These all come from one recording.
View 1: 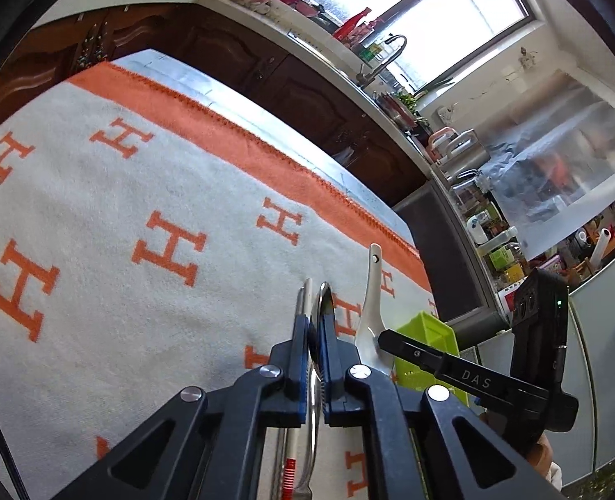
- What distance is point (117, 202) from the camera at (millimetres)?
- 135 mm.
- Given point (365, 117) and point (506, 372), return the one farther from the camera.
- Point (365, 117).
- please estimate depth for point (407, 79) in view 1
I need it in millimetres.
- 1142 mm.
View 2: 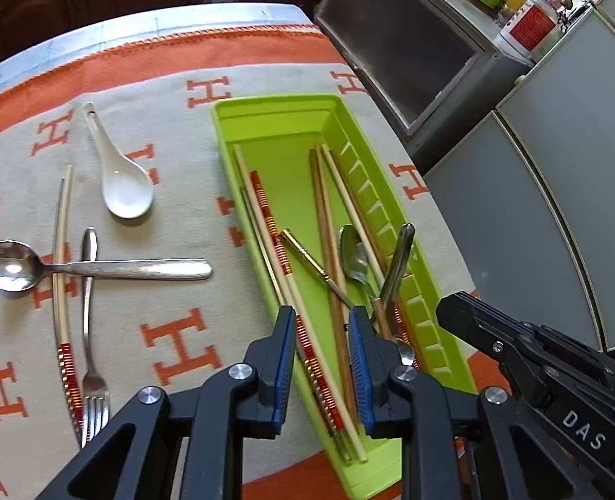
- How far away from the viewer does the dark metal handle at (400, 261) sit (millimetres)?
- 197 mm.
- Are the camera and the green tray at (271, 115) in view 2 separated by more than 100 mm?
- Yes.
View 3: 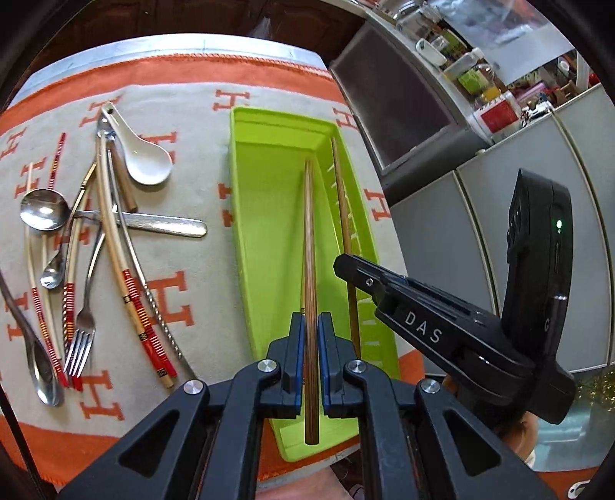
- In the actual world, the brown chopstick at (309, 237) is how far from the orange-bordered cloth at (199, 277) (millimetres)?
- 96 mm.
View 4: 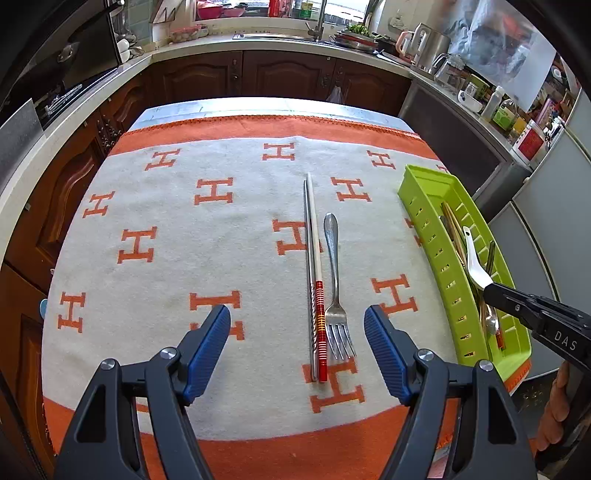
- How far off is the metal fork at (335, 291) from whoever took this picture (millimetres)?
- 205 mm.
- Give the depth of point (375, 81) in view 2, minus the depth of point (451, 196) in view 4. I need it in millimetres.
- 387 mm.
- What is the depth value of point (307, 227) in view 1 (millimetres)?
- 271 mm.
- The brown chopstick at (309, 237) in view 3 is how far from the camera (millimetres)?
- 152 mm.
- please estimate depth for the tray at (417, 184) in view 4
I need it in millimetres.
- 250 mm.
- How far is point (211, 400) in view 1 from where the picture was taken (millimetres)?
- 67 mm.
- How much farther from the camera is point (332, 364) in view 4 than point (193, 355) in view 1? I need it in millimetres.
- 45 mm.
